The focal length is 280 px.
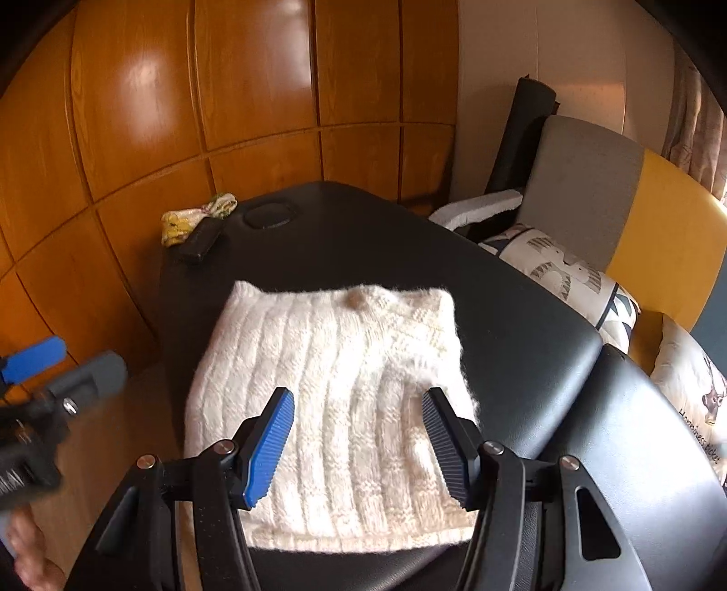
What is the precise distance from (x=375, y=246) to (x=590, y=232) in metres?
0.743

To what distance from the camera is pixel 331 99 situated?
0.707m

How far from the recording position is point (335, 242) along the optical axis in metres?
0.526

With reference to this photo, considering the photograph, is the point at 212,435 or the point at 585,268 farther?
the point at 585,268

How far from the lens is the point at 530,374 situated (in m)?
0.311

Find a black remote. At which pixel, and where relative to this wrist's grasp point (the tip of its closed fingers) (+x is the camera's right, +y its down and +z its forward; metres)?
[200, 241], offset (-0.294, -0.174, 0.319)

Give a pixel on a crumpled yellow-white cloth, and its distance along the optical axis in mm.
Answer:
[196,218], 502 mm

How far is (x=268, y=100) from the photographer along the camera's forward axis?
0.592 meters

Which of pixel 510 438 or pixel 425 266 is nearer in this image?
pixel 510 438

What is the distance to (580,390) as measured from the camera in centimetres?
28.3

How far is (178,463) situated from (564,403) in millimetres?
385

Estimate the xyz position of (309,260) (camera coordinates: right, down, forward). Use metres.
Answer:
(-0.086, -0.097, 0.479)

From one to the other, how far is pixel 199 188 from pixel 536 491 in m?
0.847

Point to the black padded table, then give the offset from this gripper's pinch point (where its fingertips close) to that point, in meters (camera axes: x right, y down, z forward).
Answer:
(373,246), offset (0.027, -0.168, 0.387)

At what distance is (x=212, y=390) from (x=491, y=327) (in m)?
0.358

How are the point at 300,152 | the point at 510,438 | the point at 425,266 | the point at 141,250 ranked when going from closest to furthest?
the point at 510,438, the point at 425,266, the point at 141,250, the point at 300,152

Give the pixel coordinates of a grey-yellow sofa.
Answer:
(636, 196)

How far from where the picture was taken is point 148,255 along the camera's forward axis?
0.611m

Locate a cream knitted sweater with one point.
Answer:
(336, 391)

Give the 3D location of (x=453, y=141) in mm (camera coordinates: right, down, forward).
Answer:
(474, -873, 1148)

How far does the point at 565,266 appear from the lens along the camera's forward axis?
2.065 ft

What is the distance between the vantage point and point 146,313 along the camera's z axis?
0.690m
